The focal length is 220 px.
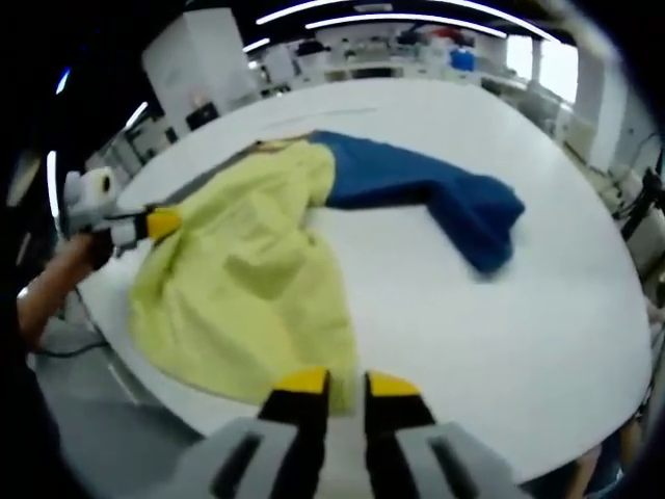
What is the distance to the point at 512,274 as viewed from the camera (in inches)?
5.27

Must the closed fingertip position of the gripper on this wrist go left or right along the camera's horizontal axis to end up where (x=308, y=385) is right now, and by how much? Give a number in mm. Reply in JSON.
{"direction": "left", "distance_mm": 27}

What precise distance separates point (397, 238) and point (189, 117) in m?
3.04

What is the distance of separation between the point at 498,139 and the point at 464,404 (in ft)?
1.31

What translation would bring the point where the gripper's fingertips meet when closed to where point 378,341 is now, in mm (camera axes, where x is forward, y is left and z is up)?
(4, -12, 10)

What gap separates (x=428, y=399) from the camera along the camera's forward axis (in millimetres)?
104

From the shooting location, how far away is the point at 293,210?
189 millimetres

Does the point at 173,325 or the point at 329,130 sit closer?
the point at 173,325

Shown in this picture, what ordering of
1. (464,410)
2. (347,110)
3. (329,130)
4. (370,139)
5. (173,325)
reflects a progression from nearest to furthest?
(464,410) → (173,325) → (370,139) → (329,130) → (347,110)

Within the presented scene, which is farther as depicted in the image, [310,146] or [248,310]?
[310,146]

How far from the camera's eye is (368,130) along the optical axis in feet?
1.02

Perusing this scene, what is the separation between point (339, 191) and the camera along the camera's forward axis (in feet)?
0.68

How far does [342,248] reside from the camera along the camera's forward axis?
0.581 ft

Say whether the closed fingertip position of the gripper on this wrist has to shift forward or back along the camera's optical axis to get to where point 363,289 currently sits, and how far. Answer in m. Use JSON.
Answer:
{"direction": "forward", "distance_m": 0.026}

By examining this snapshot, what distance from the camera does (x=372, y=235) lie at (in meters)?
0.18

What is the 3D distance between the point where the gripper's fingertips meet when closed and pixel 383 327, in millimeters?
25

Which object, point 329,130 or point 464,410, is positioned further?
point 329,130

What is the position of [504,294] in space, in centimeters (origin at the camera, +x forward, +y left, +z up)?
(12.8, -12.0, -1.9)

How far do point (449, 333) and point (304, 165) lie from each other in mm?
239

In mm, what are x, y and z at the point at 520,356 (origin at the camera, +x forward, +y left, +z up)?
(101, -120, -58)

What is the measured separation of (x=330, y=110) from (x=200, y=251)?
438 millimetres

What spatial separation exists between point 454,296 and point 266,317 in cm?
13.7

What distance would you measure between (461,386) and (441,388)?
1.4cm

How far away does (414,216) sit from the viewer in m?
0.18

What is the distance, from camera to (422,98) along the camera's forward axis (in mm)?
420

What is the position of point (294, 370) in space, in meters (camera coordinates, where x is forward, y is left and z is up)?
(0.129, 0.031, -0.066)

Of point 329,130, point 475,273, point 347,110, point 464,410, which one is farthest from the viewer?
point 347,110
